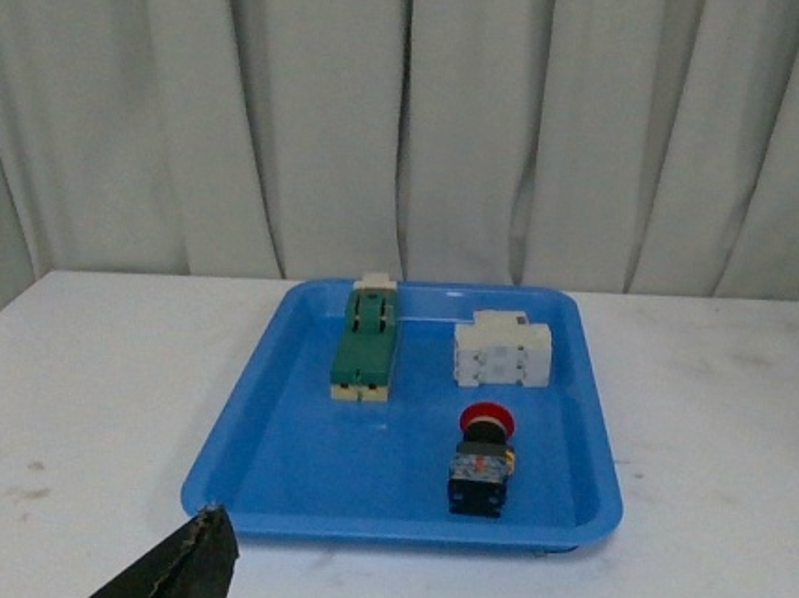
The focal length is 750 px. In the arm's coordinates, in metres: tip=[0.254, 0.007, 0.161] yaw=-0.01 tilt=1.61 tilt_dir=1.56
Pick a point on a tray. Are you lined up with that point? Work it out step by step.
Tray: pixel (278, 474)
Going straight down, the gripper lands: below the picture
Error right in the picture ≈ -0.118 m
Error up in the picture ≈ 0.331 m
Picture right, in the arm's axes = (cos(yaw), sin(yaw)) = (cos(-0.01), sin(-0.01)) = (1.000, -0.010)
Picture up, in the arm's axes = (-sin(yaw), cos(yaw)) = (0.010, 1.000)
Move = error right × picture right + error up × picture up = -0.118 × (1.000, -0.010) + 0.331 × (0.010, 1.000) = (-0.115, 0.332) m
Target = tip + move = (0.254, 0.007) + (-0.115, 0.332) = (0.139, 0.339) m
Distance to move = √((-0.115)² + 0.332²) = 0.351 m
Lined up (within 0.02 m)? 0.351 ≥ 0.02, so no
